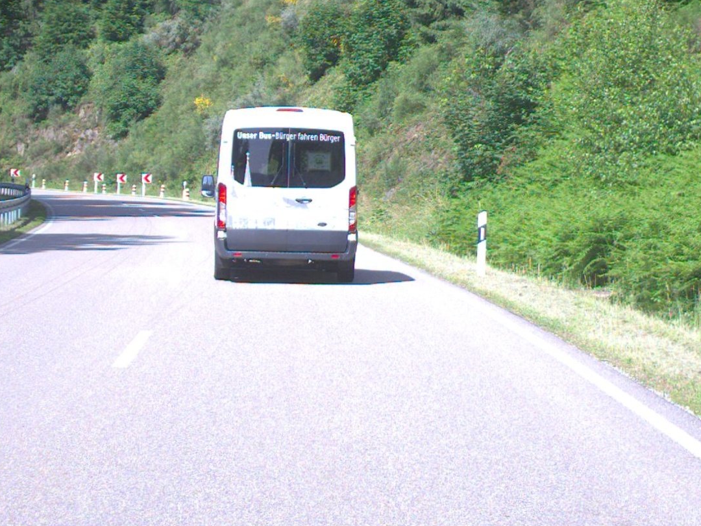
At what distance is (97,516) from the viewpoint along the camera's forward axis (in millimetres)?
10001

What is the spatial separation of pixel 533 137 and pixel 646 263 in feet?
75.4

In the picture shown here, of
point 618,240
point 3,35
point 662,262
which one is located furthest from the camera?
point 3,35

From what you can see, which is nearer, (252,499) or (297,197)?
(252,499)

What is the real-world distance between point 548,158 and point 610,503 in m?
40.4

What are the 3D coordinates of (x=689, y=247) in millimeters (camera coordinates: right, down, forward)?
(4273, -199, 27974)

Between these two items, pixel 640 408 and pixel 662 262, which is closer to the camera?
pixel 640 408

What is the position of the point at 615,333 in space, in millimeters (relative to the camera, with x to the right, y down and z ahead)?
(2546, 673, 21328)

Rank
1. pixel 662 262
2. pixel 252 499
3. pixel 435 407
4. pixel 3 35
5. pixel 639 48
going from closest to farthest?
pixel 252 499, pixel 435 407, pixel 662 262, pixel 639 48, pixel 3 35

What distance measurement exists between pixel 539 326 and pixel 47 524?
13.3 m

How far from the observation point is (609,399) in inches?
611

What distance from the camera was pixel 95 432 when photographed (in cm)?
1322

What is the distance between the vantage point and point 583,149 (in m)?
41.7

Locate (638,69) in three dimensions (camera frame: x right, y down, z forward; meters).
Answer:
(5.25, -3.49, 40.44)

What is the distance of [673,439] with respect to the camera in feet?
43.0

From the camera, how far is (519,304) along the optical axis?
87.5ft

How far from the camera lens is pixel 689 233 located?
30576mm

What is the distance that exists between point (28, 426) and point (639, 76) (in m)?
28.5

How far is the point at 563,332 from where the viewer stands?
873 inches

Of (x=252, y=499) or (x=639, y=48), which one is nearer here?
(x=252, y=499)

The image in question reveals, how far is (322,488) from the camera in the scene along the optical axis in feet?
36.0

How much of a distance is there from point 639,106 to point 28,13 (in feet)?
133

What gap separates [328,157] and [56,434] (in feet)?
56.4
